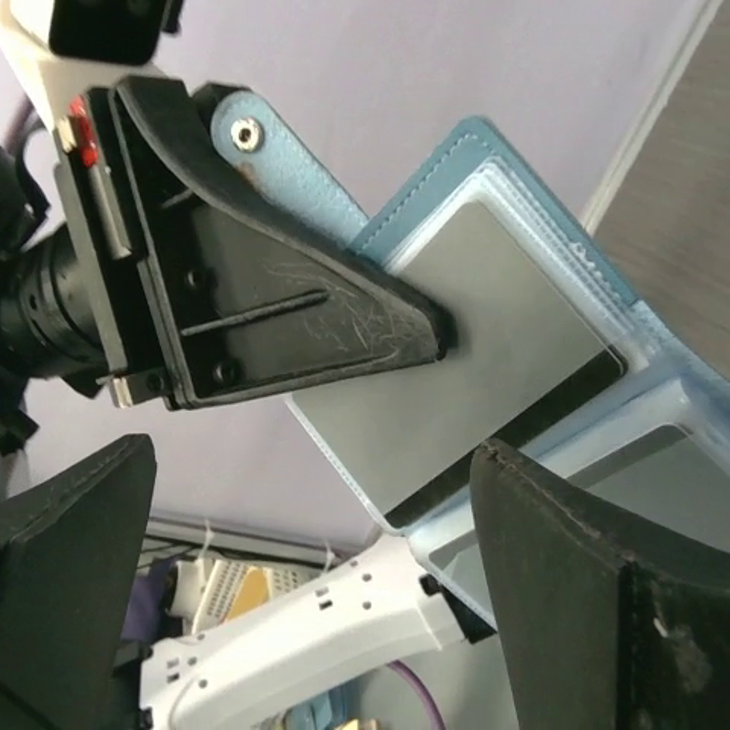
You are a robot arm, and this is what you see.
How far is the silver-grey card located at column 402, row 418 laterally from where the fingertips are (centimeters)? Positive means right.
2.6
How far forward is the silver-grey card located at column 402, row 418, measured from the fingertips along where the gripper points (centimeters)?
2.6
